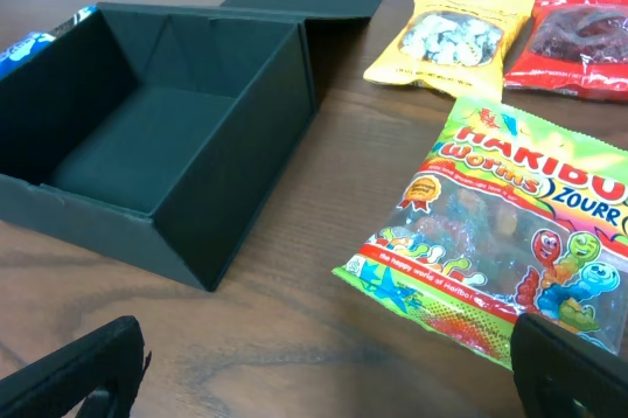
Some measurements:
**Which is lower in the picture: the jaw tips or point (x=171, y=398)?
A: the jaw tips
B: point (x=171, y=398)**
B

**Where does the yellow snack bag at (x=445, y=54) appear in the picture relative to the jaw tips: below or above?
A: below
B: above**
B

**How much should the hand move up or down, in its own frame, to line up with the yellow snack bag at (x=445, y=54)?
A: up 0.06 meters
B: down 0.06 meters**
A

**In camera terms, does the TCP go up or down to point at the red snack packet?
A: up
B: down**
A

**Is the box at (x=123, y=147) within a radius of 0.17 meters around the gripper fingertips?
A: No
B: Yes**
A

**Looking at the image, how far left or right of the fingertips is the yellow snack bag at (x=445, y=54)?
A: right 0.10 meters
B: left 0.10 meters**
A

